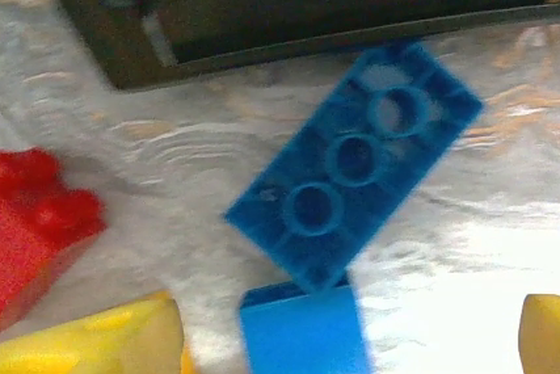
Suppose the image were accidentally flipped horizontally. Would the small blue lego at pixel (x=394, y=114) then show up to the left or right of the red lego at pixel (x=0, y=226)?
Left
If you spun the picture half a turn, which of the red lego at pixel (x=0, y=226) or the small blue lego at pixel (x=394, y=114) would sit lower in the frame?
The small blue lego
Seen from behind a backlit sign showing this photo, does the red lego at pixel (x=0, y=226) appear to the right or left of the small blue lego at pixel (x=394, y=114)?
Right
